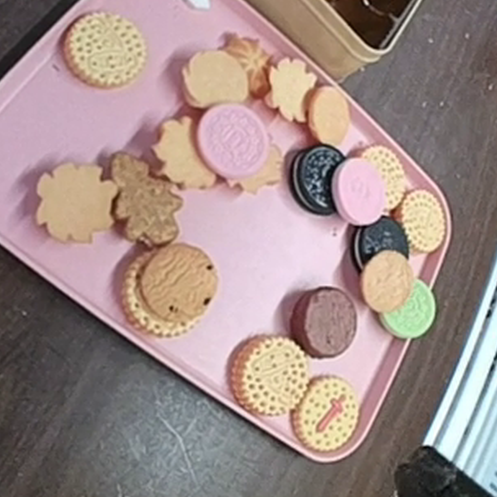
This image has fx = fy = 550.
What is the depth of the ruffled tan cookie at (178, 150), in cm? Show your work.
True size: about 3.9 cm
Edge pixels: (167, 123), (194, 188)
Apparent size = sqrt((194 - 167)^2 + (188 - 123)^2) = 70 px
Distance from the camera = focal length * true size / apparent size = 550 * 3.9 / 70 = 30.6 cm
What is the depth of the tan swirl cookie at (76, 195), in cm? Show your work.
True size: about 4.0 cm
Edge pixels: (74, 241), (78, 165)
Apparent size = sqrt((78 - 74)^2 + (241 - 165)^2) = 76 px
Distance from the camera = focal length * true size / apparent size = 550 * 4.0 / 76 = 28.9 cm
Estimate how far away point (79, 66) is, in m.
0.30
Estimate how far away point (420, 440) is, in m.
0.35
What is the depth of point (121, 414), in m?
0.28
